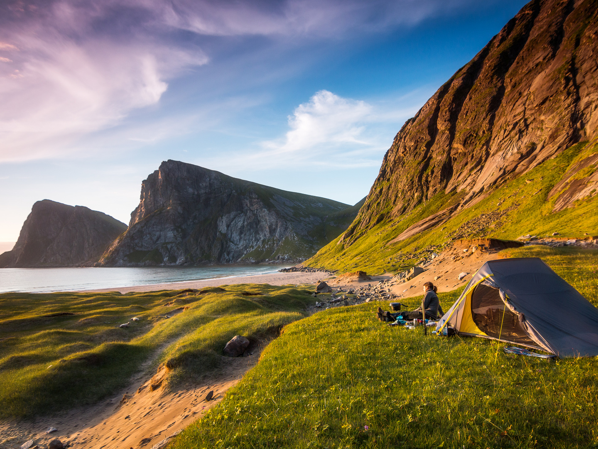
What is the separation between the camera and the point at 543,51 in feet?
230

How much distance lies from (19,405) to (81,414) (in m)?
3.17

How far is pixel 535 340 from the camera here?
9.95 m

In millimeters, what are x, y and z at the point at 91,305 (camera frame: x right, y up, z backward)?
(-32805, -12895, -42179)

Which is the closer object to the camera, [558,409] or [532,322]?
[558,409]

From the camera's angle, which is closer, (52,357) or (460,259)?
(52,357)

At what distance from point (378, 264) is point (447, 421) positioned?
70881 mm

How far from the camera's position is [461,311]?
12625 mm

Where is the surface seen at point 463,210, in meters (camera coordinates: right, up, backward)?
(44.98, 3.86, -68.39)

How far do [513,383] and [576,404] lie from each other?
152cm

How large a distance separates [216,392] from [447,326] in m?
11.7

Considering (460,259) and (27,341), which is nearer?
(27,341)

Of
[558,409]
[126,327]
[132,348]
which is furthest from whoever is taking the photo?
[126,327]

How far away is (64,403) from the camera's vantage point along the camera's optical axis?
1509 cm

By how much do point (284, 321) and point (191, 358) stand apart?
799cm

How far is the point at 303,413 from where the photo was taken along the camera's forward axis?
7231mm

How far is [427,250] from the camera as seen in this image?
6237cm

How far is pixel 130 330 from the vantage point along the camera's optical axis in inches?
1126

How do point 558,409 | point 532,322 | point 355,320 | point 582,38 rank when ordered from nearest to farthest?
point 558,409, point 532,322, point 355,320, point 582,38

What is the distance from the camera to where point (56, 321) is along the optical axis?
31.4m

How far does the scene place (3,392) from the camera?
15.2m

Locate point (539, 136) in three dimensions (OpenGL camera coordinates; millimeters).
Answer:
(59929, 21720, -61795)

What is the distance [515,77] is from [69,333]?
116452mm
